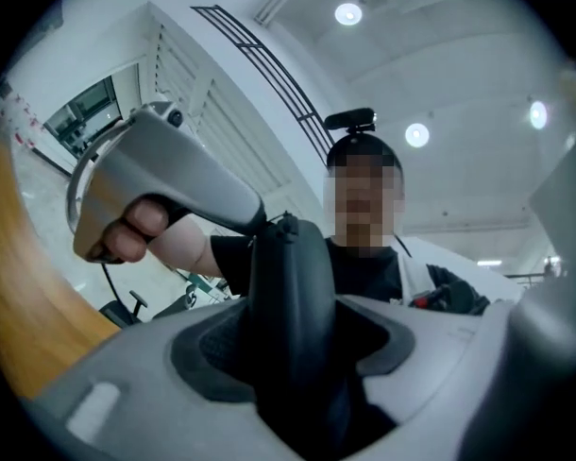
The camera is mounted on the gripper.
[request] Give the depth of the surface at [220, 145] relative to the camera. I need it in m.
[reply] 1.98 m
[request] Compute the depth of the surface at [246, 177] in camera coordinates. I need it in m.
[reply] 2.24 m
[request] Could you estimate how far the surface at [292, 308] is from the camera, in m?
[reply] 0.09 m
